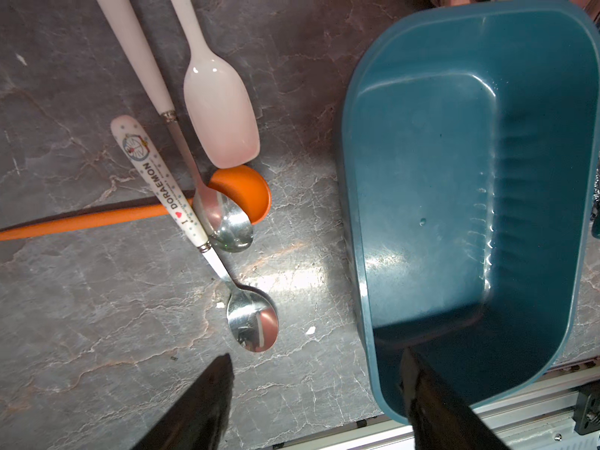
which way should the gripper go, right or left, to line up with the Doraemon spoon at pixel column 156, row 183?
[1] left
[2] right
[1] left

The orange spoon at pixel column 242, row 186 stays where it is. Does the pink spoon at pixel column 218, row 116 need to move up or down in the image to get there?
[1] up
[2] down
[2] down

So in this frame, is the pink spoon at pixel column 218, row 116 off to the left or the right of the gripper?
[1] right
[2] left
[2] left

